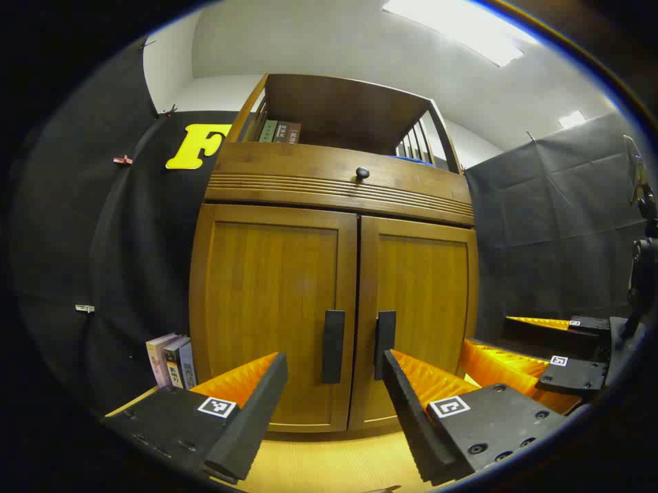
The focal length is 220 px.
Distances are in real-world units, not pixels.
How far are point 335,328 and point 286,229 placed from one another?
0.666 feet

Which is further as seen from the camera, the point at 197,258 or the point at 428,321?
the point at 428,321

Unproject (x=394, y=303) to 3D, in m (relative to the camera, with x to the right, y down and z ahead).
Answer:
(0.118, 0.118, 0.372)

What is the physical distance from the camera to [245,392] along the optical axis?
8.1 centimetres

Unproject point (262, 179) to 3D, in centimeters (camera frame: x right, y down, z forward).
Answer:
(-12.5, -14.2, 37.9)

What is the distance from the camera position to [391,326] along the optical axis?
1.068 ft

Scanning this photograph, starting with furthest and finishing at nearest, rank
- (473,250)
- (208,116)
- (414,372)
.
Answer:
(208,116), (473,250), (414,372)

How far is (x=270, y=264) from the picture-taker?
357 millimetres

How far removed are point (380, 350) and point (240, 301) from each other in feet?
0.823

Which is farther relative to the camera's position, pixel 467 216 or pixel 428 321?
pixel 467 216

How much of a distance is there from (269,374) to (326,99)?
88.1 cm

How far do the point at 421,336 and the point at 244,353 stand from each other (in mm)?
333

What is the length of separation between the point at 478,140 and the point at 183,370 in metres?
2.984

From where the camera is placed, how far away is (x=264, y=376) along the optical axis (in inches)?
4.04

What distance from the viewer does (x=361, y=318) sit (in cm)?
35.9

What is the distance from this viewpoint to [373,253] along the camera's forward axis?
0.383 metres

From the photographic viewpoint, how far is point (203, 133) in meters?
0.802

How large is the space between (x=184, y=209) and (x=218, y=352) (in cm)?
67.1

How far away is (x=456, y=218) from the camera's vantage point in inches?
16.47

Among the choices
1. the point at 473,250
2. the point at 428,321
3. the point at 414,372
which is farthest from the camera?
the point at 473,250

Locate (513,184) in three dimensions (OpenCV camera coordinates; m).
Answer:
(1.040, -0.405, 0.865)

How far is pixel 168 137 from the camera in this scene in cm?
73.6

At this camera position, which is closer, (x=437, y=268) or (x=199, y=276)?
(x=199, y=276)
